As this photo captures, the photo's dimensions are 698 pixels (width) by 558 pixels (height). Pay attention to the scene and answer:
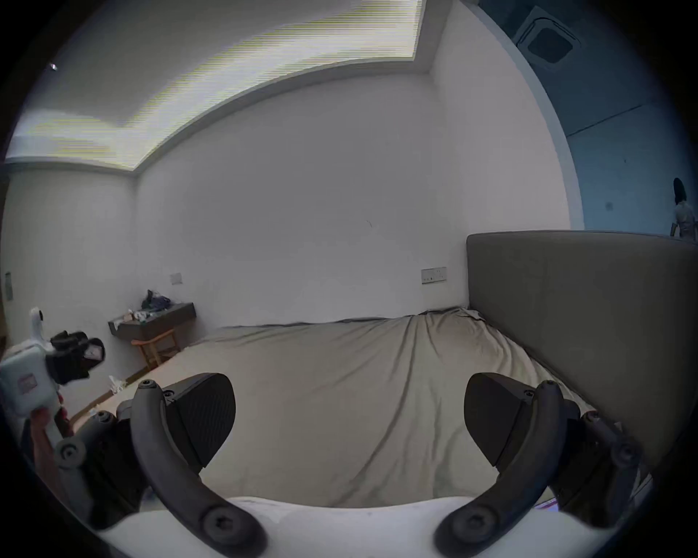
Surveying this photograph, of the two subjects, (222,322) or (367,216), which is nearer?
(367,216)

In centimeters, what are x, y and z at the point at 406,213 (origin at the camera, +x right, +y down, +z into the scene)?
(37.2, -42.7, 124.8)

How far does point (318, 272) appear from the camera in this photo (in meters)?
1.375

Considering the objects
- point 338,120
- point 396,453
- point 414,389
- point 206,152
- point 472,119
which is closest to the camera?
point 396,453

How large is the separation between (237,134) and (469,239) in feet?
6.204

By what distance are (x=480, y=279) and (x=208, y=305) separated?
2052 mm

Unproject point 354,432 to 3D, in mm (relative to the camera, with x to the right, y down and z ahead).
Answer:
(16, 439, 491)

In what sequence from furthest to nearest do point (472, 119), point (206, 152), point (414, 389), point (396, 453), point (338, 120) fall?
point (206, 152)
point (338, 120)
point (472, 119)
point (414, 389)
point (396, 453)

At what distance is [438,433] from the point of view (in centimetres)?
42.8

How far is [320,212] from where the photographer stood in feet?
4.269

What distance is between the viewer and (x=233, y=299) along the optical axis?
1.482 m

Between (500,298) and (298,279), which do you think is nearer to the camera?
(500,298)

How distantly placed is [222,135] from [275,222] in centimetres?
99.2

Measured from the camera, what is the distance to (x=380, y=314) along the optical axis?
4.559 ft

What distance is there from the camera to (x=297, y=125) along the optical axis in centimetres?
119.4

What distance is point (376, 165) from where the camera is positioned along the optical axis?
1.209m

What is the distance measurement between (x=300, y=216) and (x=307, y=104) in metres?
0.892

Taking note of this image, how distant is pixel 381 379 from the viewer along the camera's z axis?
2.407ft

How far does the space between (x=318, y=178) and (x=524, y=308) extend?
1367mm

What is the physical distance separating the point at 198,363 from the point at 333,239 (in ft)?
3.737

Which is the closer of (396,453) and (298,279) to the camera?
(396,453)

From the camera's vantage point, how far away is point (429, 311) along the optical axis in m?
1.338

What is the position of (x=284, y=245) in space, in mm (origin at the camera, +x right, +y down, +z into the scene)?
(-442, -236, 1364)
